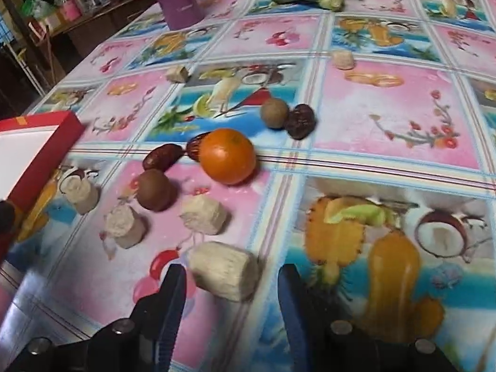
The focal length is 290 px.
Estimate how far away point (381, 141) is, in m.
0.176
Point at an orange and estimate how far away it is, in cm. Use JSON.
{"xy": [227, 155], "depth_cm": 16.7}
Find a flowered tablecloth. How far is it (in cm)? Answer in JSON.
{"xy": [398, 117], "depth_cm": 18.4}
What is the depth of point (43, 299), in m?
0.170
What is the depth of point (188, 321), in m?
0.139
